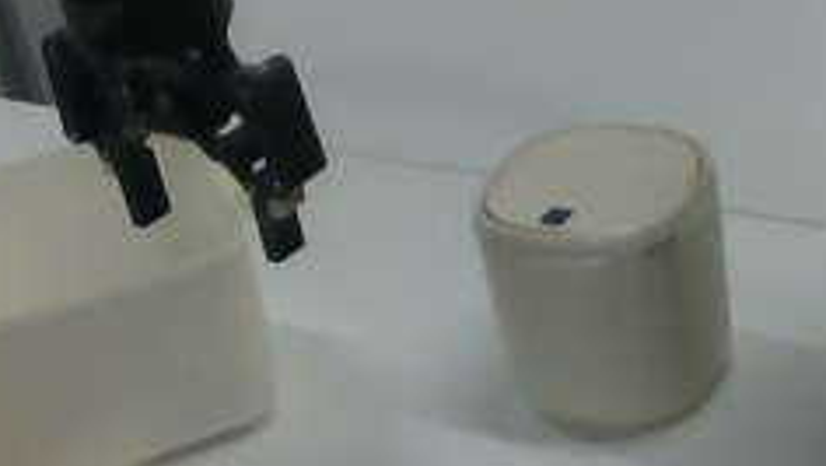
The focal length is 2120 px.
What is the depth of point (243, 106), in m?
0.96
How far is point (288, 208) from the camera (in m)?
1.00
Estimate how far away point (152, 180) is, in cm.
106.2
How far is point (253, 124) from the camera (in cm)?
96.3
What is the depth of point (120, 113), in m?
1.01
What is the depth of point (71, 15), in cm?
95.6
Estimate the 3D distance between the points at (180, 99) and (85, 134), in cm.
9.0
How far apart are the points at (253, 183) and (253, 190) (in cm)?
0.4
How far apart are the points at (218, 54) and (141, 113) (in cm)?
6.4
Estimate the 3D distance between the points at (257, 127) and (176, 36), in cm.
5.3
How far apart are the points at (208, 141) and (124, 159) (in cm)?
8.5
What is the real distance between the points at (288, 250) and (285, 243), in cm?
0.4
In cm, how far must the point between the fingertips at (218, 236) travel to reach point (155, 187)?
4.7
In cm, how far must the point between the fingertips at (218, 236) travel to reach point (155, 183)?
4.8
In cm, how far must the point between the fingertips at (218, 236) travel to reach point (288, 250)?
5.6
